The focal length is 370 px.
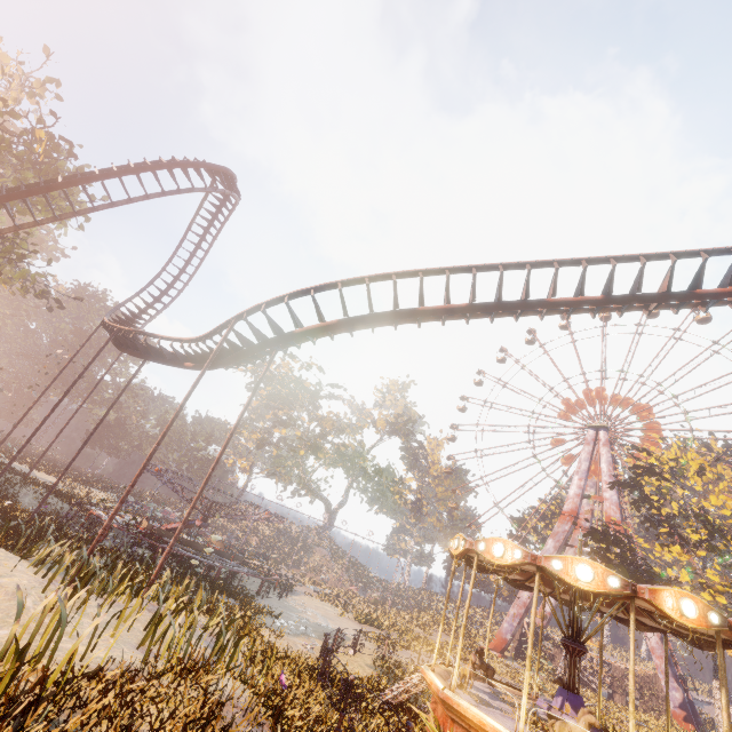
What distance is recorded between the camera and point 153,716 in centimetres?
509

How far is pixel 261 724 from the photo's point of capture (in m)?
5.78

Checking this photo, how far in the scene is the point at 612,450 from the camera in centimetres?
4400

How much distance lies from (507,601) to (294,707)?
64.9 metres

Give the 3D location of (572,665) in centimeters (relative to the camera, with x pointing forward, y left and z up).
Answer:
(1040, -587, -850)

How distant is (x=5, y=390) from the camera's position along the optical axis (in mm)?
75250

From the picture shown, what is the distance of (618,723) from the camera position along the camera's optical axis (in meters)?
22.0

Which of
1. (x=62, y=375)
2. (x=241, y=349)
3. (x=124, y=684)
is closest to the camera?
(x=124, y=684)

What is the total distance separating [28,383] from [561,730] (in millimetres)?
101672

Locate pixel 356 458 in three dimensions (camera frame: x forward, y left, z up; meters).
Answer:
(56.94, 1.51, -14.32)

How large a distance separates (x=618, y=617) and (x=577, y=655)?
426 cm

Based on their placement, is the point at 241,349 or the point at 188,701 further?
the point at 241,349

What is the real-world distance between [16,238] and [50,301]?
7332 centimetres

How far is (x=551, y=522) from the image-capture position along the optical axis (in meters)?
53.5

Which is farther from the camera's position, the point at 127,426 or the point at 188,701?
the point at 127,426

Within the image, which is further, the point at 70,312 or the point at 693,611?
the point at 70,312

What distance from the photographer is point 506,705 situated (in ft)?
35.3

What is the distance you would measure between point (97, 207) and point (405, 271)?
59.4 ft

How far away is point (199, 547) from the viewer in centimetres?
2097

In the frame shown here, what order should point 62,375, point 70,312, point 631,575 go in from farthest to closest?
1. point 70,312
2. point 62,375
3. point 631,575

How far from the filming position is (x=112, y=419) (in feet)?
250

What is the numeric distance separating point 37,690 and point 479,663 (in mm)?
12413

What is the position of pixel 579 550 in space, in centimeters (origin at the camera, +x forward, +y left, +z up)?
(1188, -693, -600)
